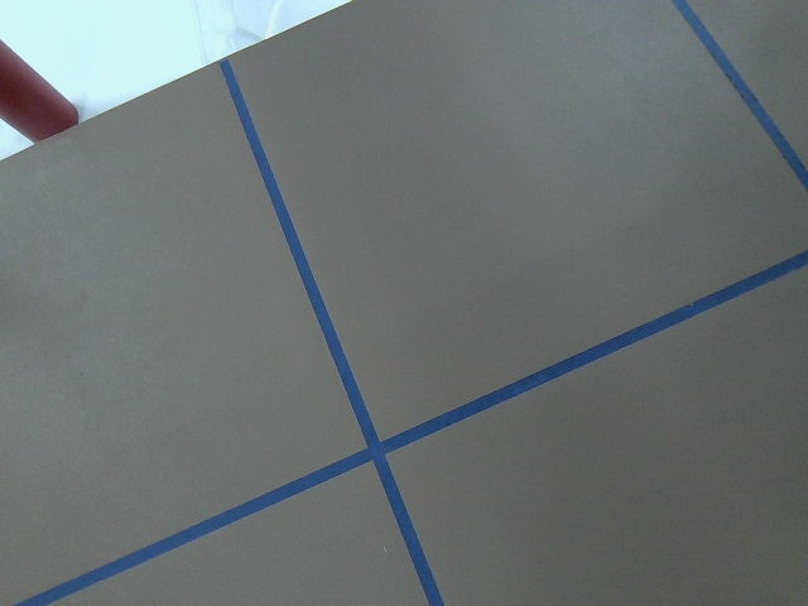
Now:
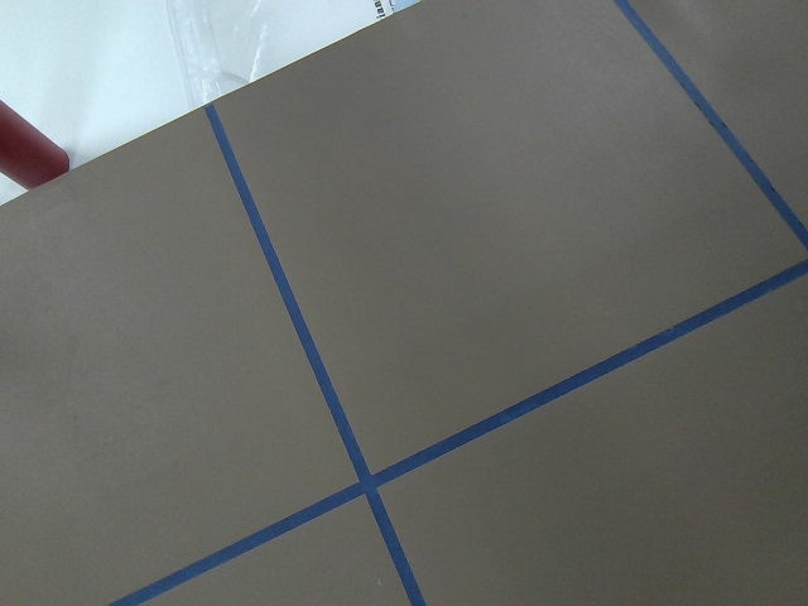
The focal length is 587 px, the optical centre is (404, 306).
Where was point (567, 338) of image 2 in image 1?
[584, 311]
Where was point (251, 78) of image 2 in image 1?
[267, 35]
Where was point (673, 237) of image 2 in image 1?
[697, 212]
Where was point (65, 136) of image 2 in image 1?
[73, 89]
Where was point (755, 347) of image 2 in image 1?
[776, 327]
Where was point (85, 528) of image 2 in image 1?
[90, 484]
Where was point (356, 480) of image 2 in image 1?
[365, 446]
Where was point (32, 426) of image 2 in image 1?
[37, 380]
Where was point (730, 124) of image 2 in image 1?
[760, 97]
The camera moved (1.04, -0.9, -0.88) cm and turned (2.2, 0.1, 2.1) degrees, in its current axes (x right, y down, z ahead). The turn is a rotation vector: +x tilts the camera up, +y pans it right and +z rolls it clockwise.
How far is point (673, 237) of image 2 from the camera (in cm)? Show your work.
Same point in image 1: (697, 212)
Lens distortion: small
Corrected for the turn = (697, 212) rotated by (-2.2, -0.1, -2.1) degrees = (691, 224)
Parallax in x = 691 - 673 = 18 px
Pixels from centre = 691 - 404 = 287 px
Depth = (focal length * move right - pixels from centre * move ahead) / parallax = (587 * 1.04 - 287 * (-0.88)) / 18 = (610.48 - (-252.56)) / 18 = 863.04 / 18 = 47.9 cm
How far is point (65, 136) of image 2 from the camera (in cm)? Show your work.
Same point in image 1: (73, 89)
Lens distortion: small
Corrected for the turn = (73, 89) rotated by (-2.2, -0.1, -2.1) degrees = (69, 126)
Parallax in y = 126 - 136 = -10 px
Pixels from centre = 126 - 306 = -180 px
Depth = (focal length * move down - pixels from centre * move ahead) / parallax = (587 * (-0.9) - (-180) * (-0.88)) / (-10) = (-528.3 - 158.4) / (-10) = -686.7 / (-10) = 68.7 cm
